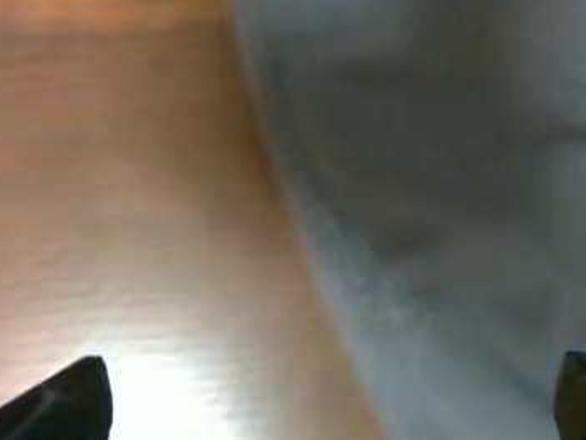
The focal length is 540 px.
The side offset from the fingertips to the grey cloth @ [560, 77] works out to three inches right.
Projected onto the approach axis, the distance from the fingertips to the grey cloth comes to five inches.
